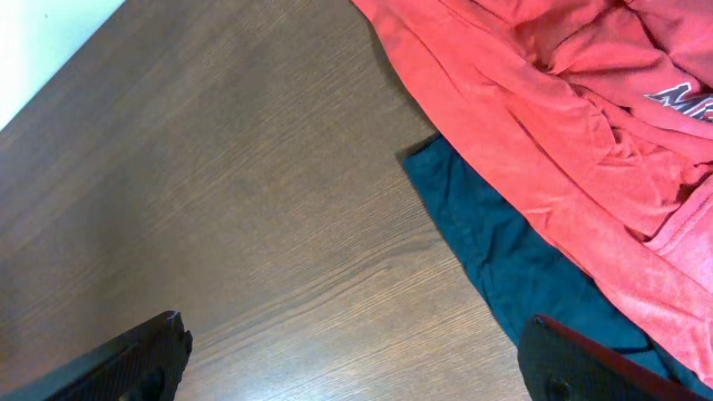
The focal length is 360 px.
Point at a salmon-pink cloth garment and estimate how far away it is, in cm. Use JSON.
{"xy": [558, 84], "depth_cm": 27.4}
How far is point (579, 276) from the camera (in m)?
0.303
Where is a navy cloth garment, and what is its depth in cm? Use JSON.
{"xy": [528, 282], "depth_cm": 31.9}
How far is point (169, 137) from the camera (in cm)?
42.1
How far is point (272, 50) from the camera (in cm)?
37.7
